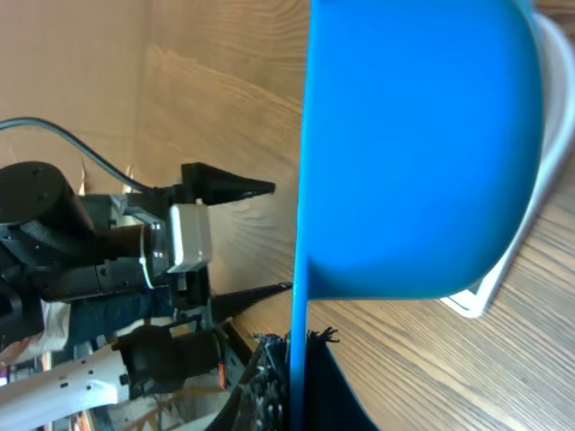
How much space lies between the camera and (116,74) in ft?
2.959

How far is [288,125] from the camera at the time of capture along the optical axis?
490mm

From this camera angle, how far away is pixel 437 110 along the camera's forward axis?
0.277 ft

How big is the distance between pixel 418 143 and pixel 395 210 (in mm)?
16

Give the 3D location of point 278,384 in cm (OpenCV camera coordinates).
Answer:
(-0.1, 3.0, 6.8)

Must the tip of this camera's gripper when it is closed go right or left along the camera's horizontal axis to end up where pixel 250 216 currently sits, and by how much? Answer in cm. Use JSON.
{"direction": "left", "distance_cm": 5.6}

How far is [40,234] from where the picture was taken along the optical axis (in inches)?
10.37

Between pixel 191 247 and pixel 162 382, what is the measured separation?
347 millimetres

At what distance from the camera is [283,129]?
19.67 inches

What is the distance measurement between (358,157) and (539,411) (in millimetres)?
298

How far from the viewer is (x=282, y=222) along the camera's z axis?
0.512 meters

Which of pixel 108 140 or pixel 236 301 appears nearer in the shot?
pixel 236 301

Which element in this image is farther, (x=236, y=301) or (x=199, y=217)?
(x=236, y=301)

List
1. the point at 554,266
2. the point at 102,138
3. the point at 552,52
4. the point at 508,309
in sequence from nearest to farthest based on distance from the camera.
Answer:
1. the point at 552,52
2. the point at 554,266
3. the point at 508,309
4. the point at 102,138

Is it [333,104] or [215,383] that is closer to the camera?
[333,104]

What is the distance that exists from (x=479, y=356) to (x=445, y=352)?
0.031m

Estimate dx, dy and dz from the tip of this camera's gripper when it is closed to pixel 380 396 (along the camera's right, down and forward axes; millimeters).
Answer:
(91, 151, 298)

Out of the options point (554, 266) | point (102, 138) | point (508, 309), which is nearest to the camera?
point (554, 266)

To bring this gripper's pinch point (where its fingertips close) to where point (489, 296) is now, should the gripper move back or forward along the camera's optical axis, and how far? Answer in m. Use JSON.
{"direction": "forward", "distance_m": 0.191}

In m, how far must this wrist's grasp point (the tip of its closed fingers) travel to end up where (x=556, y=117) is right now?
0.231

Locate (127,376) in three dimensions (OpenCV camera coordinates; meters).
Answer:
(-0.203, 0.205, 0.502)

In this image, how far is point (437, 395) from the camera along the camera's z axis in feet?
1.115

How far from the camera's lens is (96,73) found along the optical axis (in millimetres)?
883

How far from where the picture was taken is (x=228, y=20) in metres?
0.598

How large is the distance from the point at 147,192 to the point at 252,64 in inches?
13.26

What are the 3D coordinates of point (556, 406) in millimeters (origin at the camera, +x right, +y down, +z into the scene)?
(190, 135, 265)

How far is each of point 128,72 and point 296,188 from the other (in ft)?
2.110
